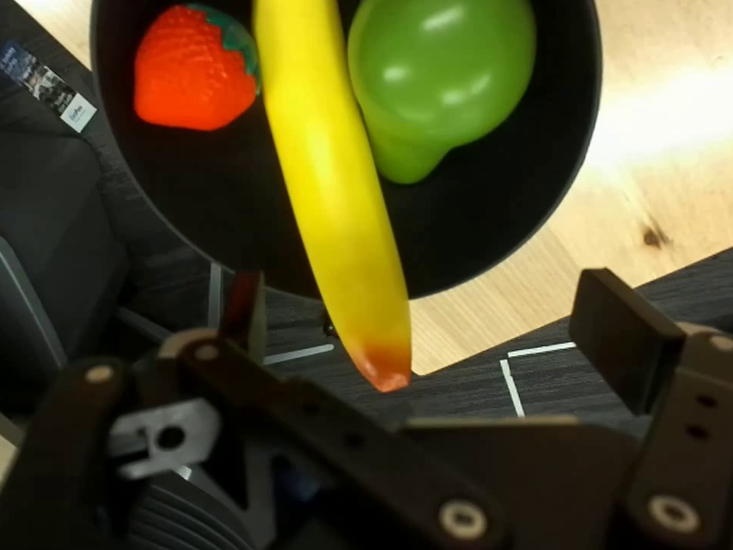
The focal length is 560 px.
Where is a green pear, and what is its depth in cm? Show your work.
Position in the image: (441, 69)
Endpoints: (353, 92), (524, 92)
Size in the image = 524 - 353 = 171 px
Physical size: about 5.9 cm
Distance from the camera = focal length * physical size / size in the image = 560 * 5.9 / 171 = 19.3 cm
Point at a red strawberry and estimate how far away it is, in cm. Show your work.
Position in the image: (182, 76)
Endpoints: (134, 66), (257, 69)
Size in the image = sqrt((257 - 134)^2 + (69 - 66)^2) = 123 px
Physical size: about 4.3 cm
Distance from the camera = focal length * physical size / size in the image = 560 * 4.3 / 123 = 19.6 cm
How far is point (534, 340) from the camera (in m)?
1.597
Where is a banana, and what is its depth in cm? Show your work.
Position in the image: (327, 168)
Endpoints: (291, 203), (379, 181)
Size in the image = sqrt((379 - 291)^2 + (203 - 181)^2) = 91 px
Physical size: about 3.7 cm
Distance from the camera = focal length * physical size / size in the image = 560 * 3.7 / 91 = 22.8 cm
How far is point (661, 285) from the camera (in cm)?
140.5
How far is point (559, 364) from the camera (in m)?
1.649
